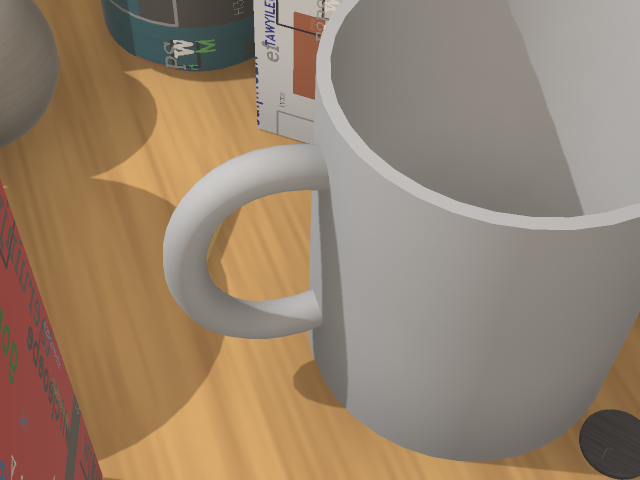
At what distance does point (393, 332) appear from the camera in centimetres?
21.7

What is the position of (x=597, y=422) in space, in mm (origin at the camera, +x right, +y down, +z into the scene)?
(74, 48, 257)

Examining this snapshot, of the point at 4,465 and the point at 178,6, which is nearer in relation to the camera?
the point at 4,465

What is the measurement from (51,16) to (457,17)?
0.178m

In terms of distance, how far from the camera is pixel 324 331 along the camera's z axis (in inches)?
9.77

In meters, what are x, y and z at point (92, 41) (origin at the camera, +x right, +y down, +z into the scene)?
(-0.082, -0.071, 0.349)

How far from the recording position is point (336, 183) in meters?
0.202

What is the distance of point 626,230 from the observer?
0.594 ft

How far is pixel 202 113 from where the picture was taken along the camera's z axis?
32.8 centimetres

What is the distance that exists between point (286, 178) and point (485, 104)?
0.280 feet

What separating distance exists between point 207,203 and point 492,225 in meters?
0.061

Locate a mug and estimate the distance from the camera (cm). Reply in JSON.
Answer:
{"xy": [428, 268], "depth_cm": 19.4}

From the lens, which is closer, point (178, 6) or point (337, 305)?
point (337, 305)

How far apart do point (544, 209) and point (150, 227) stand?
11.9cm

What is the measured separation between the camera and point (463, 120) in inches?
10.63

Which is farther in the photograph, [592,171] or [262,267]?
[262,267]

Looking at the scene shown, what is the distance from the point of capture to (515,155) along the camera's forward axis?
0.277m

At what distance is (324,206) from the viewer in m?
0.215
